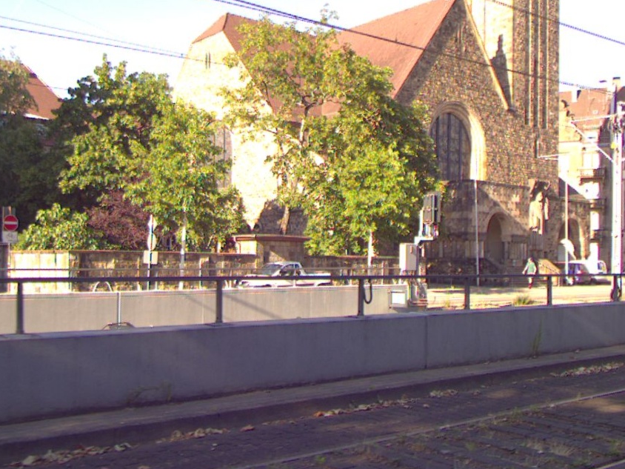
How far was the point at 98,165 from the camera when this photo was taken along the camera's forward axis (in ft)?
114

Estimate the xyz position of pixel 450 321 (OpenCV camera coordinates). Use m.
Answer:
(1.72, 1.05, 9.39)

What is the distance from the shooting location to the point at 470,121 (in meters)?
57.2

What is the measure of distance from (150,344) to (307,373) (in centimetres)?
192

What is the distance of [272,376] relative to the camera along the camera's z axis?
741 centimetres

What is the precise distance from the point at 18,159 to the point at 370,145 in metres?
19.4

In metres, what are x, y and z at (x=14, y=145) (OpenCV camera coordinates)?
(-17.70, -5.11, 41.95)

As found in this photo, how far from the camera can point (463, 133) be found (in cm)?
5739

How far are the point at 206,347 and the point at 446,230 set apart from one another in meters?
45.7

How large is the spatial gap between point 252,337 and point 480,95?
5330 cm

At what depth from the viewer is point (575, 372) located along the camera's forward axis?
9.01 meters

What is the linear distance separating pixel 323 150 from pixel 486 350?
30.5m

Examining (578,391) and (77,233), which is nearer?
(578,391)

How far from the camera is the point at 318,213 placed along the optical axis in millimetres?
37820

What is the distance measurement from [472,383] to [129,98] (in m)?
34.8

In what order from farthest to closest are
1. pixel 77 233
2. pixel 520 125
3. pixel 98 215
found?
pixel 520 125 > pixel 98 215 > pixel 77 233

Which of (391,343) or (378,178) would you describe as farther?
(378,178)

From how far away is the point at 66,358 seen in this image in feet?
19.2

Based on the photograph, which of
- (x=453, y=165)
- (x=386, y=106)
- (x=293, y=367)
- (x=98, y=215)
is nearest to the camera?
(x=293, y=367)

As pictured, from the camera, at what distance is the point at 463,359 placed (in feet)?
29.3

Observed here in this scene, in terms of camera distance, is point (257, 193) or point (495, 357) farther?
point (257, 193)

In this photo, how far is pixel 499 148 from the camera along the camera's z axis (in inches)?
2335

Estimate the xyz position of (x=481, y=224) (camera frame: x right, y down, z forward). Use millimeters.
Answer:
(11449, -648, 51343)
